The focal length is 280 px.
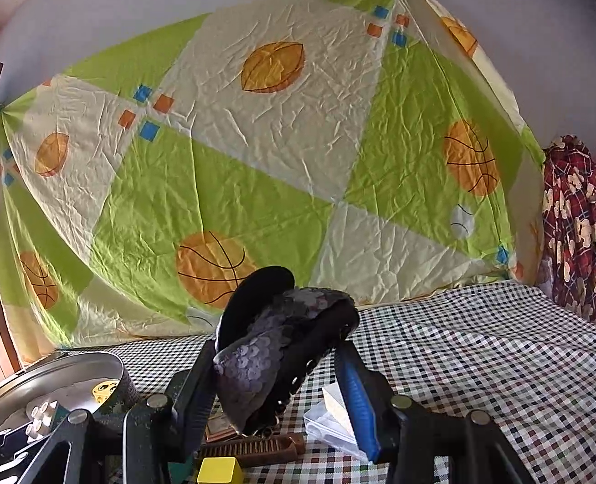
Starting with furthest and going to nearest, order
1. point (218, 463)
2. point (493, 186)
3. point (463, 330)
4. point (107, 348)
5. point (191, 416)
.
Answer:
point (107, 348) → point (493, 186) → point (463, 330) → point (218, 463) → point (191, 416)

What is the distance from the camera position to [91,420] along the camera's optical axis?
52 mm

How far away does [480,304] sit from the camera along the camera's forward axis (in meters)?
0.396

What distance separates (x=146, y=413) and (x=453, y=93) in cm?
68.0

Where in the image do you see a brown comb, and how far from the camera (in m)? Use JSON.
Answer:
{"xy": [250, 450], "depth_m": 0.189}

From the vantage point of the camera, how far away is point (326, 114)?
484mm

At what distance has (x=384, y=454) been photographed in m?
0.056

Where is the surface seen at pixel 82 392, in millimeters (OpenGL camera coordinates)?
(-339, -229, -295)

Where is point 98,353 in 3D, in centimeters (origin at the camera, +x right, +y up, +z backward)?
(-30.1, -16.1, -31.8)

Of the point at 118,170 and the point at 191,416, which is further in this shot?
the point at 118,170

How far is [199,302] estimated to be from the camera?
511 millimetres

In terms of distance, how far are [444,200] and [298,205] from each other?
0.941ft

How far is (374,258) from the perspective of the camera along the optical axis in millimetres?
503

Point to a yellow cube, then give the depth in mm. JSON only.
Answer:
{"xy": [220, 478], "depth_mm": 144}

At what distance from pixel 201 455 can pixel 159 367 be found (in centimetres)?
27.3

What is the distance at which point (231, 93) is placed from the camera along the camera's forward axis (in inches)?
18.86

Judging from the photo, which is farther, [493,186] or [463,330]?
[493,186]

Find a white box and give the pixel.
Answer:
(337, 404)

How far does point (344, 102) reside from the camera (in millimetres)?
483

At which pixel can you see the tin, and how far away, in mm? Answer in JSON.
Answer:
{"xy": [59, 380], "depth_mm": 292}

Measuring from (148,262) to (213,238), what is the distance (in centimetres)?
14.8
